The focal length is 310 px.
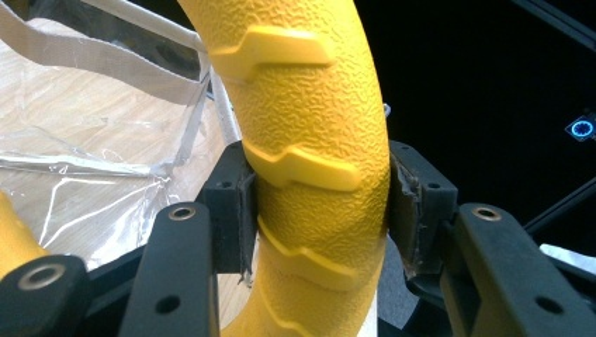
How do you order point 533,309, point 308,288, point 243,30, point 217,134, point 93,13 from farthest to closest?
1. point 217,134
2. point 93,13
3. point 308,288
4. point 243,30
5. point 533,309

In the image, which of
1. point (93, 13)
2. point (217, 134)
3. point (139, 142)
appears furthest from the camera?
point (217, 134)

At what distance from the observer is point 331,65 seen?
7.1cm

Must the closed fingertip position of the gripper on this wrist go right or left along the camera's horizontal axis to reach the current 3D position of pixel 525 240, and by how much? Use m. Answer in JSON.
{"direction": "right", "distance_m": 0.043}

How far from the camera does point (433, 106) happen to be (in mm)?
1208

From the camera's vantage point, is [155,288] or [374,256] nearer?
[155,288]

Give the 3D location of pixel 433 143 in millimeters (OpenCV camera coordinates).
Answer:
(583, -107, 1311)

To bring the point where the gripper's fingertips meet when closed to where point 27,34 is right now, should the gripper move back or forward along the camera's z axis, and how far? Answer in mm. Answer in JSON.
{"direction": "forward", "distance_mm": 60}

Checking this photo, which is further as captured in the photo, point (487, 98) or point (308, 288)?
point (487, 98)

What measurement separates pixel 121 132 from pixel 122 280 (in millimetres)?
360

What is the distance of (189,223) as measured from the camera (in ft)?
0.229

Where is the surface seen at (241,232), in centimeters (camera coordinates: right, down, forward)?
(-1.5, 1.7, 8.1)

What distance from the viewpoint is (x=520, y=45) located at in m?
1.003

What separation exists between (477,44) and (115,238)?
119.1cm

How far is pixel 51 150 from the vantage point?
0.313 metres

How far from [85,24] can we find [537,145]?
1472 millimetres

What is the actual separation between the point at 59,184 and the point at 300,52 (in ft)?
1.063

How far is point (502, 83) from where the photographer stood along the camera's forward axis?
1.093m

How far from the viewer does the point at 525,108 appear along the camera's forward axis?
1126 millimetres

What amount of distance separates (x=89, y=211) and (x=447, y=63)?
117.7 centimetres

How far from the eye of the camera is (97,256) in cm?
26.0

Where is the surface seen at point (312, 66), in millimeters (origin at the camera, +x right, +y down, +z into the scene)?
(3, -24, 70)

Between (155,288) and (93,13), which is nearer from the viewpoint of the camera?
(155,288)

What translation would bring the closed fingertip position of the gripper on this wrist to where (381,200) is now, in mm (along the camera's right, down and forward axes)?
(19, 14, -19)

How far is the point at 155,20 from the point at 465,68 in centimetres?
117.5

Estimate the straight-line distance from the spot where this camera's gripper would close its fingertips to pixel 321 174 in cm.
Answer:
3.0

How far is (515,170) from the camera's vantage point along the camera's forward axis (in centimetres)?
128.2
